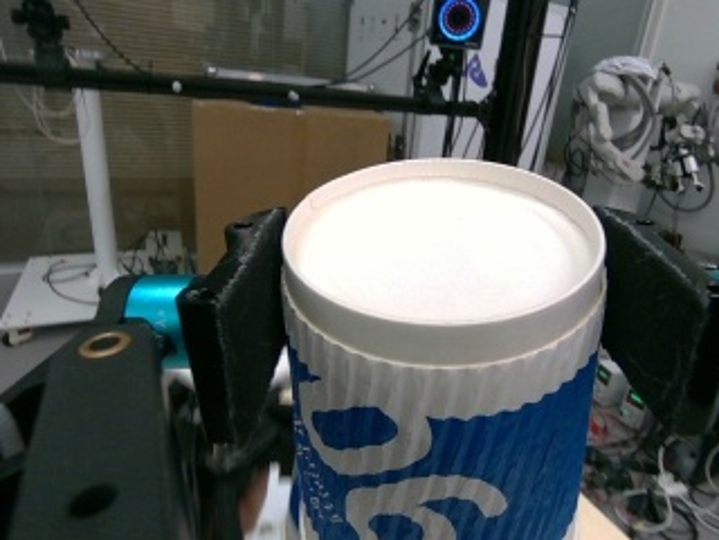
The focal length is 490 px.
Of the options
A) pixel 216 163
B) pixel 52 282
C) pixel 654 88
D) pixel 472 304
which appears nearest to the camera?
pixel 472 304

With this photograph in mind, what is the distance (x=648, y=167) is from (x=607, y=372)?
1.54 m

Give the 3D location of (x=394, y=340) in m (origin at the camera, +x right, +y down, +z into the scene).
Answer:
(0.005, 0.011, 0.074)

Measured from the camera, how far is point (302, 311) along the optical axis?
0.09 m

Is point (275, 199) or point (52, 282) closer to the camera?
point (275, 199)

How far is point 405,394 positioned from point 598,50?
3.49 m

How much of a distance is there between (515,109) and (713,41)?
8.022 feet

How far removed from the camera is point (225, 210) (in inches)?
73.89

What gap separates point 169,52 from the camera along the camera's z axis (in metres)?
2.21

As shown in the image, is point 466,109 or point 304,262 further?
point 466,109

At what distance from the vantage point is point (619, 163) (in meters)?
2.55

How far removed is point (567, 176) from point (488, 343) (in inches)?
133.70

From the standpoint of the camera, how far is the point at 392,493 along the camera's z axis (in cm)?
8.3

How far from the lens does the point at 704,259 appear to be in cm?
294.1

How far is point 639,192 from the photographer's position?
2876mm

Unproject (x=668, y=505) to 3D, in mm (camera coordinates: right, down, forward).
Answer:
(864, 659, 1291)

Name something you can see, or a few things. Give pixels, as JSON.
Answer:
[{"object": "cup", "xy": [446, 257]}]

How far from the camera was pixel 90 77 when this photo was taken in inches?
44.31
